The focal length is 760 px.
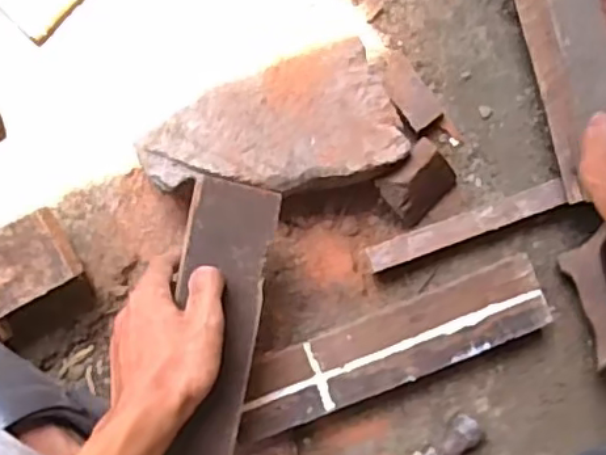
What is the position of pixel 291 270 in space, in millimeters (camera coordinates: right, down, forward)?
(-9, 37, 648)

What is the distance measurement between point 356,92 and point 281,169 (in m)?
0.085

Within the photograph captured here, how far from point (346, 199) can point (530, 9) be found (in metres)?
0.213

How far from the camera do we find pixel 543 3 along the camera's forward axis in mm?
586

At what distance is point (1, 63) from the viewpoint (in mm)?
648

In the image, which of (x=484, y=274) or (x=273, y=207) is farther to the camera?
(x=484, y=274)

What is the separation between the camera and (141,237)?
2.144ft

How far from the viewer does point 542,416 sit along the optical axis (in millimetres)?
653

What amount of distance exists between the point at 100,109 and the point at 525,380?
17.49 inches

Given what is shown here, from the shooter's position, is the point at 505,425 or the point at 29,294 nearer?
the point at 29,294

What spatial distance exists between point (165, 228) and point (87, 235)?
68 mm

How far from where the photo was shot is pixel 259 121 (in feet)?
1.913

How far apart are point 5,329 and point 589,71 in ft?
1.672

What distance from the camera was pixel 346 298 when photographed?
0.648 meters

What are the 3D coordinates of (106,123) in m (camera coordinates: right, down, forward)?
(-0.177, -0.093, 0.681)

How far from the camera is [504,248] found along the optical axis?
2.149 ft

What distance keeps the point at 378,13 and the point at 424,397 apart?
1.101ft

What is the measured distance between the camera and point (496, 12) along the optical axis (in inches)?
25.77

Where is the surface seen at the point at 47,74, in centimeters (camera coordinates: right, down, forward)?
(-22.3, -13.4, 66.1)

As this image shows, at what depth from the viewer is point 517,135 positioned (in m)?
0.654
